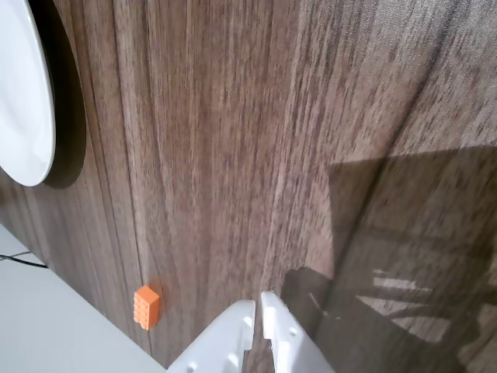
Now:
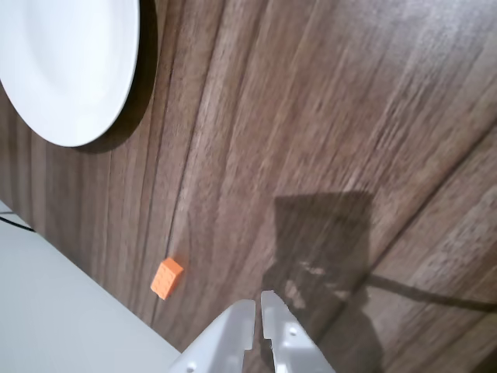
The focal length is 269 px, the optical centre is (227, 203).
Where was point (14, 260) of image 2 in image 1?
[28, 299]
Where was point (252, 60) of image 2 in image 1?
[151, 60]
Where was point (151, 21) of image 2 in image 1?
[66, 45]
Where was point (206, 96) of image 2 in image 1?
[127, 110]
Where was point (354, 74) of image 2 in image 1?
[247, 49]
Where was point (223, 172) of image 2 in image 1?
[162, 190]
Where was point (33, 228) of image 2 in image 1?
[46, 265]
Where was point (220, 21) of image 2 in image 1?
[115, 26]
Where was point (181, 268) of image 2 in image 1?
[157, 296]
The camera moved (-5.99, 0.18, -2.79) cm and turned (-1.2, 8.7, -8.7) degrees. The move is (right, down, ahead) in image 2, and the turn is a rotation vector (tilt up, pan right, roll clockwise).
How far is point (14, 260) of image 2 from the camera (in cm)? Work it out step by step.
In image 1: (28, 299)
Lens distortion: small
Corrected for the turn = (28, 299) rotated by (1.2, -8.7, 8.7) degrees = (-56, 267)
Parallax in x = -56 - 14 = -70 px
Pixels from centre = -56 - 227 = -283 px
Depth = (focal length * move right - pixels from centre * move ahead) / parallax = (269 * (-5.99) - (-283) * (-2.79)) / (-70) = (-1611.31 - 789.57) / (-70) = -2400.88 / (-70) = 34.3 cm
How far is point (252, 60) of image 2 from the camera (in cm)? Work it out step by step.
In image 1: (151, 60)
Lens distortion: small
Corrected for the turn = (151, 60) rotated by (1.2, -8.7, 8.7) degrees = (129, 31)
Parallax in x = 129 - 252 = -123 px
Pixels from centre = 129 - 227 = -98 px
Depth = (focal length * move right - pixels from centre * move ahead) / parallax = (269 * (-5.99) - (-98) * (-2.79)) / (-123) = (-1611.31 - 273.42) / (-123) = -1884.73 / (-123) = 15.3 cm
